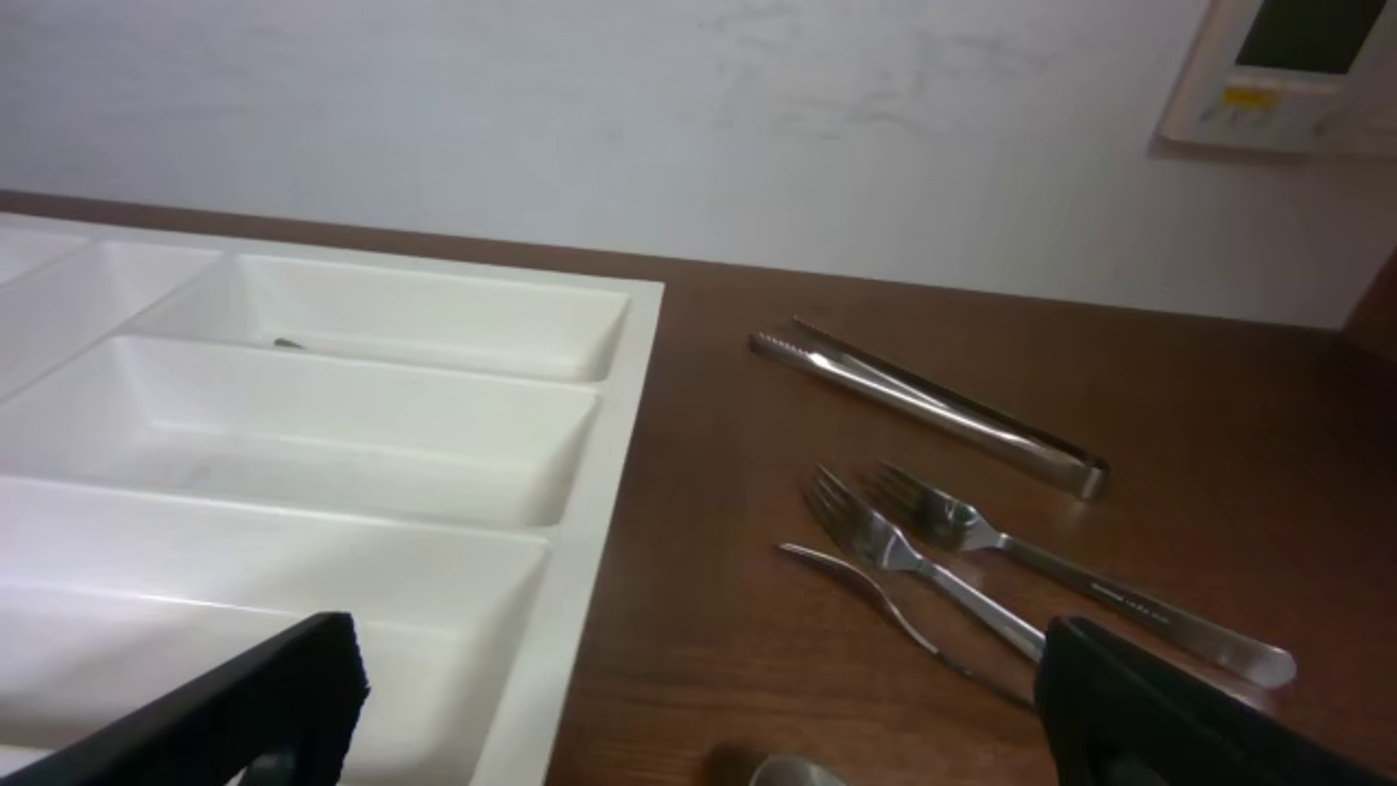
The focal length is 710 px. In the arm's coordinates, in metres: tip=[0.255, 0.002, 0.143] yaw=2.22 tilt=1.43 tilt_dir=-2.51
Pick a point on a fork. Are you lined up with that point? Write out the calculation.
Fork: pixel (944, 520)
Where the gripper would land if lowered vertically: below the image
Offset right in the image: about 0.135 m
Offset up in the image: about 0.195 m
Image right, in the arm's axes = (cos(yaw), sin(yaw)) = (cos(2.22), sin(2.22)) = (-0.605, 0.797)
Image up, in the arm's axes = (-sin(yaw), cos(yaw)) = (-0.797, -0.605)
Move = offset right * image right + offset up * image up = 0.135 * (-0.605, 0.797) + 0.195 * (-0.797, -0.605) = (-0.237, -0.010) m
New position = tip + move = (0.255, 0.002) + (-0.237, -0.010) = (0.018, -0.008) m
Length of the move = sqrt((-0.237)^2 + (-0.010)^2) = 0.237 m
Lined up (within 0.02 m)? 0.237 >= 0.02, so no
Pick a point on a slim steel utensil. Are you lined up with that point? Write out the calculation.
Slim steel utensil: pixel (837, 361)
Where the gripper would land if lowered vertically: below the image
Offset right in the image: about 0.108 m
Offset up in the image: about 0.346 m
Image right, in the arm's axes = (cos(yaw), sin(yaw)) = (cos(2.22), sin(2.22)) = (-0.605, 0.797)
Image up, in the arm's axes = (-sin(yaw), cos(yaw)) = (-0.797, -0.605)
Move = offset right * image right + offset up * image up = 0.108 * (-0.605, 0.797) + 0.346 * (-0.797, -0.605) = (-0.341, -0.123) m
New position = tip + move = (0.255, 0.002) + (-0.341, -0.123) = (-0.086, -0.121) m
Length of the move = sqrt((-0.341)^2 + (-0.123)^2) = 0.363 m
Lined up (within 0.02 m)? 0.363 >= 0.02, so no
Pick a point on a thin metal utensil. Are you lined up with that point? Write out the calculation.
Thin metal utensil: pixel (856, 579)
Where the gripper would land if lowered vertically: below the image
Offset right in the image: about 0.087 m
Offset up in the image: about 0.160 m
Image right, in the arm's axes = (cos(yaw), sin(yaw)) = (cos(2.22), sin(2.22)) = (-0.605, 0.797)
Image up, in the arm's axes = (-sin(yaw), cos(yaw)) = (-0.797, -0.605)
Move = offset right * image right + offset up * image up = 0.087 * (-0.605, 0.797) + 0.160 * (-0.797, -0.605) = (-0.180, -0.027) m
New position = tip + move = (0.255, 0.002) + (-0.180, -0.027) = (0.075, -0.025) m
Length of the move = sqrt((-0.180)^2 + (-0.027)^2) = 0.182 m
Lined up (within 0.02 m)? 0.182 >= 0.02, so no
